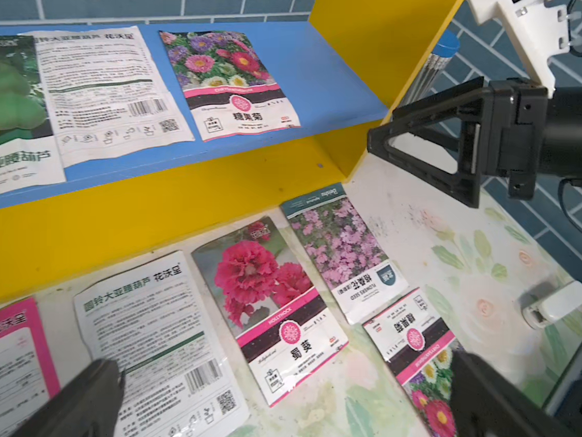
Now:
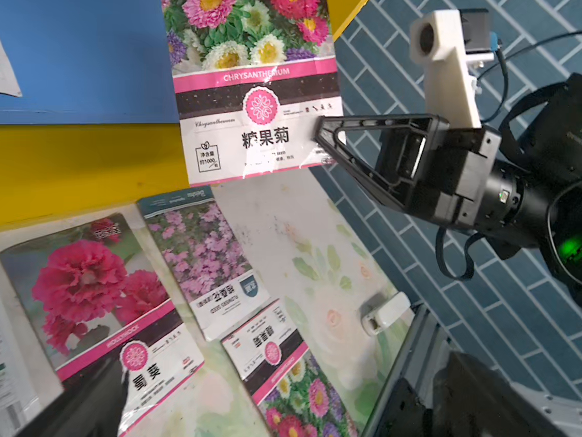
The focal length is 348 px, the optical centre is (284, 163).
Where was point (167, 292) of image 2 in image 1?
[311, 281]
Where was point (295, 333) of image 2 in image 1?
[440, 322]
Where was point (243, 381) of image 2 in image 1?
[386, 362]
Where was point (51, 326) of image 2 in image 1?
[229, 305]
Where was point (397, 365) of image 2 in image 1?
[575, 364]
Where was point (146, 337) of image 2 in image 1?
[298, 318]
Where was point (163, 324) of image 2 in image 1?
[310, 307]
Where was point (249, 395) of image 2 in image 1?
[394, 376]
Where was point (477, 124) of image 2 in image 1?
moved
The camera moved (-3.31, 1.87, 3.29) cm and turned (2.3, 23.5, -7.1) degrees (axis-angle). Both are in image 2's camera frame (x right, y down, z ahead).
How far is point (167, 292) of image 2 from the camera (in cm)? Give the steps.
Match in image 1: (311, 281)
Lens distortion: small, but non-square pixels can throw off triangulation
Estimated depth ≈ 37.5 cm
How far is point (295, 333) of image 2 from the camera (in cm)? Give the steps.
Match in image 1: (440, 322)
Lens distortion: small, but non-square pixels can throw off triangulation
Estimated depth ≈ 44.8 cm
